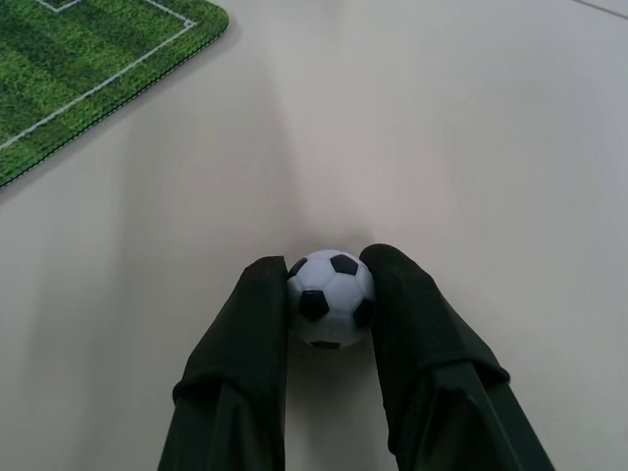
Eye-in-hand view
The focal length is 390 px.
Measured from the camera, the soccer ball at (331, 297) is 8.0 cm away.
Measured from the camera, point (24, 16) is 15.3 cm away.
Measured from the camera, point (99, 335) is 10.0 cm away.
